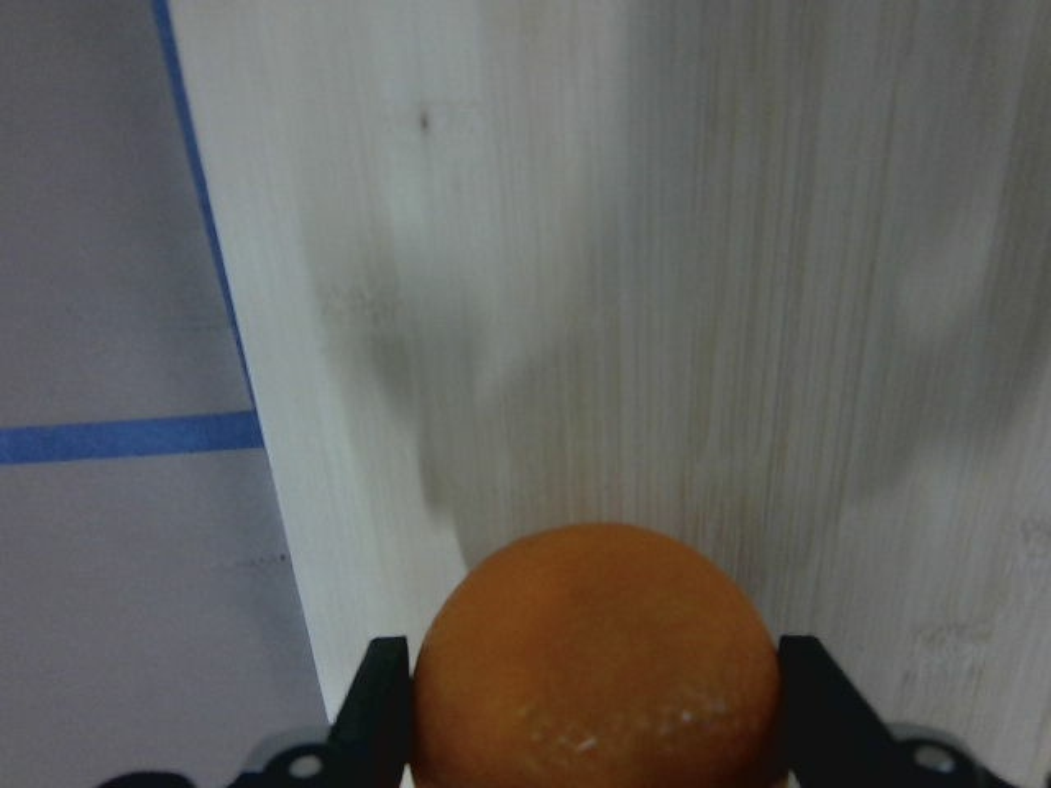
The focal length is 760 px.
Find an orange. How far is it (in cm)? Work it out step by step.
Pixel: (596, 657)
Edges: (419, 655), (774, 655)
Size in pixels = 774 − 419 = 355 px
Physical size ≈ 6.1 cm
Depth = focal length × physical size / size in pixels = 760 × 6.1 / 355 = 13.1 cm
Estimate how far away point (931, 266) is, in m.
0.146
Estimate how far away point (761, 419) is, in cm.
16.1
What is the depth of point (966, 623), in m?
0.182
